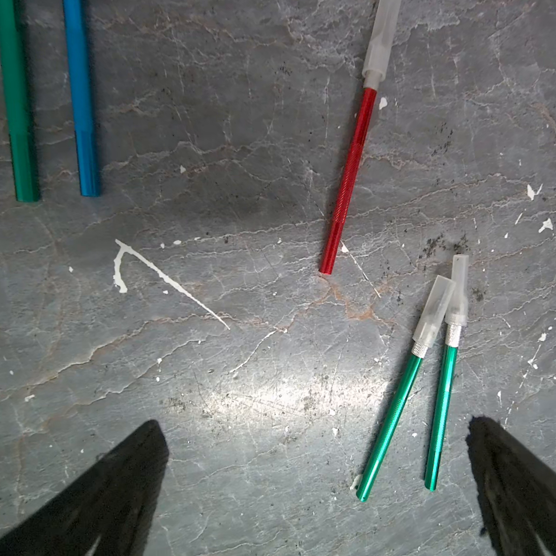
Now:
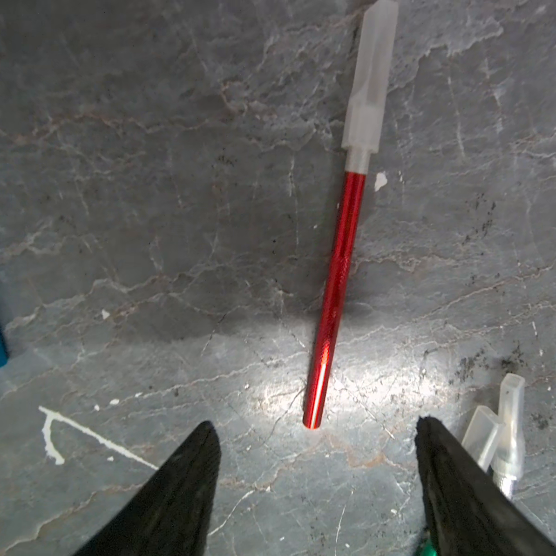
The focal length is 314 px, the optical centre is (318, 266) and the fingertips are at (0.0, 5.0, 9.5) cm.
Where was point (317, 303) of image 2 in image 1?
[335, 183]
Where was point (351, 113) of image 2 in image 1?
[371, 49]
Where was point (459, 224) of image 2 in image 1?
[430, 141]
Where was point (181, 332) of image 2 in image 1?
[237, 191]
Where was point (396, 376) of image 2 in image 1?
[385, 246]
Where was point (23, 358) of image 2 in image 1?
[111, 196]
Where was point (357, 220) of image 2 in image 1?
[368, 123]
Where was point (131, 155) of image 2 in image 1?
[221, 55]
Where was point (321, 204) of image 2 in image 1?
[344, 111]
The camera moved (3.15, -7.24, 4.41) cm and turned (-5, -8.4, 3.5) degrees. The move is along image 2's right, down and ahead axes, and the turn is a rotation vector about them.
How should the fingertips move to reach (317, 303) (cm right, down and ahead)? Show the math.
Same point in image 1: (335, 183)
Lens distortion: small
Without the rotation = (335, 183) rotated by (5, 8.4, -3.5) degrees = (377, 149)
Shift in y = 149 - 303 = -154 px
Pixels from centre = 149 - 266 = -117 px
Depth = (focal length · move down - pixels from centre · move ahead) / shift = (314 · (-7.24) - (-117) · 4.41) / (-154) = (-2273.36 - (-515.97)) / (-154) = -1757.39 / (-154) = 11.4 cm
Right of the camera = (x - centre x) · depth / focal length = (317 - 318) · 11.4 / 314 = 0.0 cm
Down from the camera = (y - centre y) · depth / focal length = (303 - 266) · 11.4 / 314 = 1.3 cm
Offset = (right, down, depth) - fingertips = (0.0, 1.3, 11.4) - (0.0, 5.0, 9.5) = (0.0, -3.7, 1.9) cm
Is that point where the fingertips would close? no
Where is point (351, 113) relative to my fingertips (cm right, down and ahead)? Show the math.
Same point in image 1: (371, 49)
Lens distortion: small, but non-square pixels can throw off triangulation
Depth ≈ 10.0 cm
Right of the camera ≈ 1.0 cm
Down from the camera ≈ -4.6 cm
Offset = (right, down, depth) - fingertips = (1.0, -4.6, 10.0) - (0.0, 5.0, 9.5) = (1.0, -9.6, 0.5) cm
Is that point where the fingertips would close? no
